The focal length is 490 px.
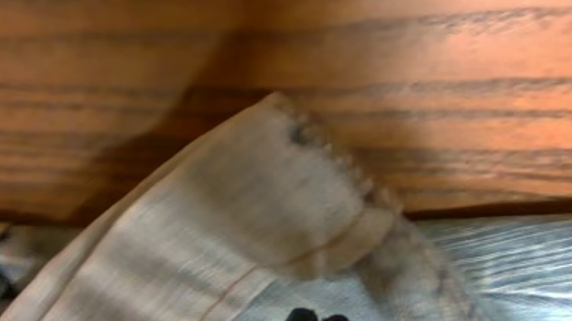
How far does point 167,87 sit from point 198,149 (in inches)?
0.66

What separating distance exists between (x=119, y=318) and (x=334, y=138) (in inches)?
2.47

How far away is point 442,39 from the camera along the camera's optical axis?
0.323ft

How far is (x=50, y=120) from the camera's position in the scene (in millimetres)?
114

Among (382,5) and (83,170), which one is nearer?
(382,5)

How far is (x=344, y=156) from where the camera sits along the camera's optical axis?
0.366 ft

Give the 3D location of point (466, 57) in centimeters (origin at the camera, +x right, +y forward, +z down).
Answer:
(3.8, 10.0, -2.2)

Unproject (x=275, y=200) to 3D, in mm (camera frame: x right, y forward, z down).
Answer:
(-2, 103, 8)

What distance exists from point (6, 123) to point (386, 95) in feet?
0.281

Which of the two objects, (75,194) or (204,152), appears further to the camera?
(75,194)

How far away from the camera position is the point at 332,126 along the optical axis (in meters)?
0.109

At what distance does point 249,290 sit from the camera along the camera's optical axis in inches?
4.36

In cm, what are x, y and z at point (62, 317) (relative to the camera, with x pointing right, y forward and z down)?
(-4.9, 11.0, 3.4)

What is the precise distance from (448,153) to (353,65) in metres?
0.030

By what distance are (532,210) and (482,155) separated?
0.81 inches

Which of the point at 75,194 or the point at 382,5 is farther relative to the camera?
the point at 75,194

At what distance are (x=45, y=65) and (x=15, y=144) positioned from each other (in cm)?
2.2

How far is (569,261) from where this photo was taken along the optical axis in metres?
0.105

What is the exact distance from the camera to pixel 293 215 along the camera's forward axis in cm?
10.3

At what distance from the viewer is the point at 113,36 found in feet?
0.342

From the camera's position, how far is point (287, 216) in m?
0.103
